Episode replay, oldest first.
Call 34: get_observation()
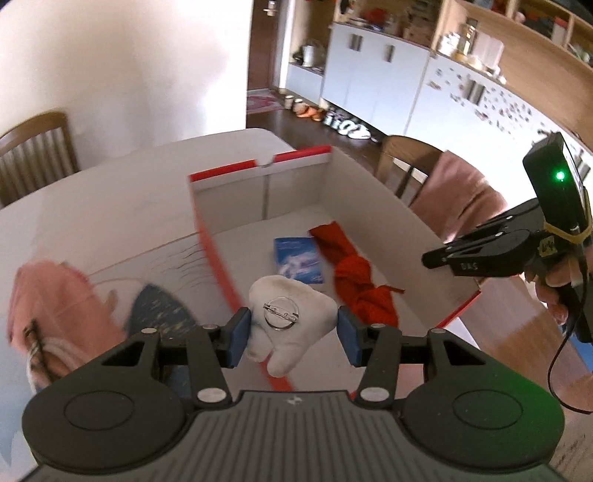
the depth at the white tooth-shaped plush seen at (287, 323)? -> about 140 mm
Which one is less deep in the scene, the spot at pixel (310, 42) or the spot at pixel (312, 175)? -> the spot at pixel (312, 175)
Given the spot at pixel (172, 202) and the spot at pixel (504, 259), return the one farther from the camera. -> the spot at pixel (172, 202)
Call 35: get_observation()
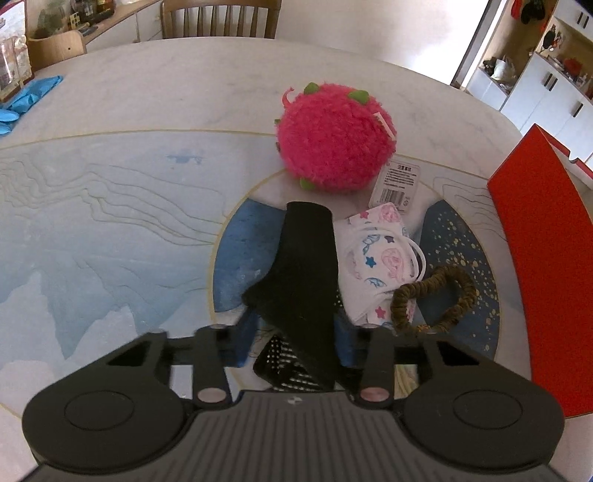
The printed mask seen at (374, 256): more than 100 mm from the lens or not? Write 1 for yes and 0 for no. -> 1
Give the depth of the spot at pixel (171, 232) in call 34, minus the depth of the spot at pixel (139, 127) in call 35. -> 132 mm
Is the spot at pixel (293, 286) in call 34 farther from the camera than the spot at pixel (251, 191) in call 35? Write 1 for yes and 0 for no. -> 0
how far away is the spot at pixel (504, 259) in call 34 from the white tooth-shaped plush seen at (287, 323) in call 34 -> about 155 mm
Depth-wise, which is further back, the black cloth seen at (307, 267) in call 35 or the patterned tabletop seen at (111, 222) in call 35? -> the patterned tabletop
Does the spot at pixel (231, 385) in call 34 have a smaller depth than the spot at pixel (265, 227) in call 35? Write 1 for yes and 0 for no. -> 0
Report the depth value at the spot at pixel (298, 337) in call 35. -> about 142 mm
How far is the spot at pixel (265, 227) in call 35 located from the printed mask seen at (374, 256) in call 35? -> about 82 mm
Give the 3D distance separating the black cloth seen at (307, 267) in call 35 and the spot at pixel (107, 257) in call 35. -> about 148 mm
